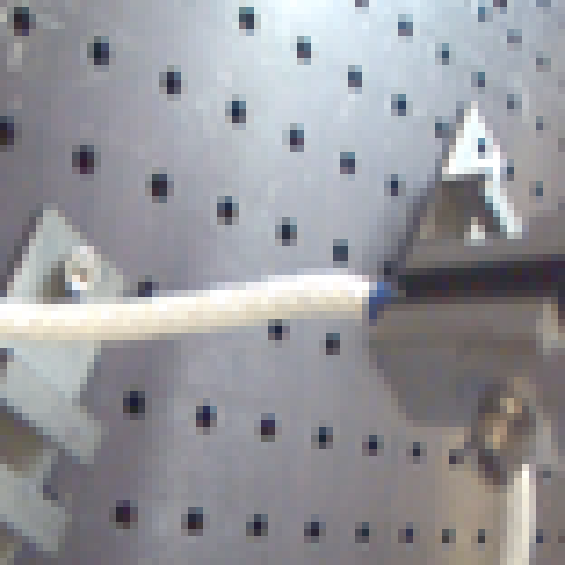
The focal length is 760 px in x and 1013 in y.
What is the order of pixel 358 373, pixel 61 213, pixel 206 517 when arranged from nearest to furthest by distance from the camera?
pixel 61 213 < pixel 206 517 < pixel 358 373

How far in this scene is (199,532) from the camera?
0.748 feet

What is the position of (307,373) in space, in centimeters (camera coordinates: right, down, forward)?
(0.9, 2.3, 25.6)

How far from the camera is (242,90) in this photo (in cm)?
24.2

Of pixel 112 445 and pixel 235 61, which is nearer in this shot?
pixel 112 445

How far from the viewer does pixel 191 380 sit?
0.23m

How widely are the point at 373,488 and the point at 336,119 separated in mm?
101

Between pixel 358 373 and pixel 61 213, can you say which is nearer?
pixel 61 213

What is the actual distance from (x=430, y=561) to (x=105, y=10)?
0.656 ft

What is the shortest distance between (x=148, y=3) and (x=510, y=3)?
0.633ft

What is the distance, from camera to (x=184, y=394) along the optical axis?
226 mm

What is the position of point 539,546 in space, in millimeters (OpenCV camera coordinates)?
(126, 95, 348)

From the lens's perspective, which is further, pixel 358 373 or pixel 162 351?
pixel 358 373

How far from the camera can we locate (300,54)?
0.891ft

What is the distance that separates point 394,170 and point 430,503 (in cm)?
10.0

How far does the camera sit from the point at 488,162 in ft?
1.05

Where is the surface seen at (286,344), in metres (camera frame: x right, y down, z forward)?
(0.001, 0.015, 0.250)

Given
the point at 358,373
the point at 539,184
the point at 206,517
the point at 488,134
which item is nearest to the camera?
the point at 206,517

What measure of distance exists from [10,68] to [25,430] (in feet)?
0.24

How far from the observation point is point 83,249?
0.649 ft

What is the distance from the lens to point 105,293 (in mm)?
207

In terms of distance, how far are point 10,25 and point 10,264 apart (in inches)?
1.94

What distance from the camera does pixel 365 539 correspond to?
10.85 inches
